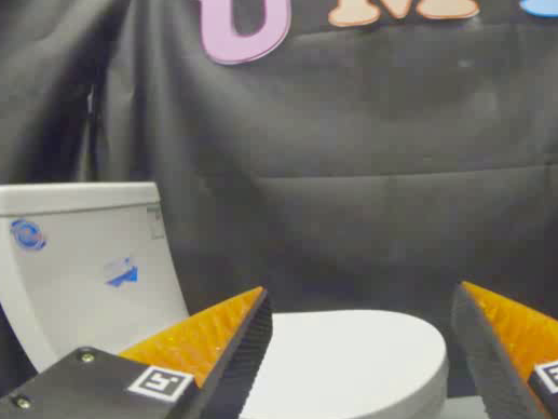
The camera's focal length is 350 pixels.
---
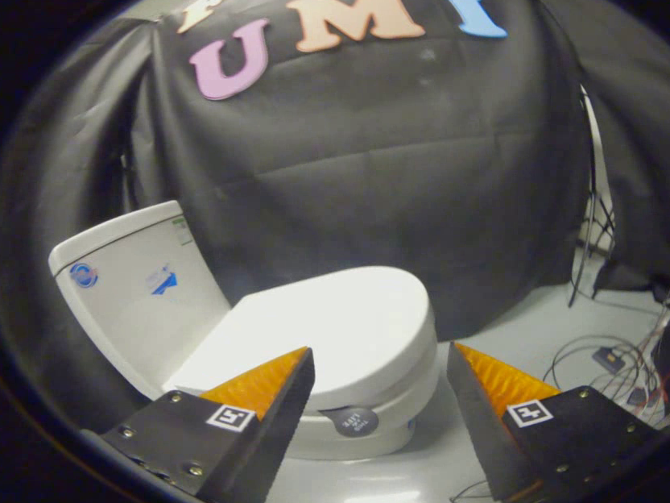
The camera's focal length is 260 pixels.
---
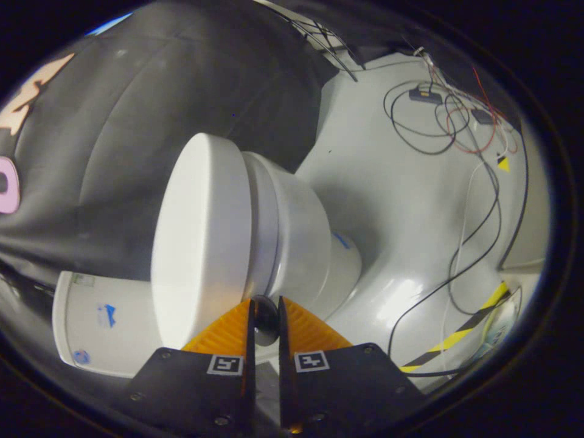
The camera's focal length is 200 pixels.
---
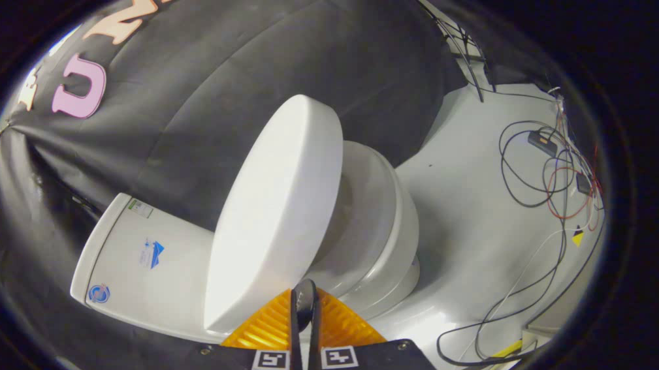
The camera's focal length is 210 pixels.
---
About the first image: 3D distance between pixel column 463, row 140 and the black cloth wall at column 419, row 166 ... 117 millimetres
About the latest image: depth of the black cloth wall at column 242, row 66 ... 471 millimetres
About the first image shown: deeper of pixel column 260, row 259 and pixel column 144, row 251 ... pixel column 260, row 259
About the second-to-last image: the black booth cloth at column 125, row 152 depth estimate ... 404 millimetres
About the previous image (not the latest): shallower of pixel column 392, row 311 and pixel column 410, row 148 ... pixel column 392, row 311
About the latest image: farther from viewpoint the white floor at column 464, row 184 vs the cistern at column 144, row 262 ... the white floor
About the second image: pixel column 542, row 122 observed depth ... 468 millimetres
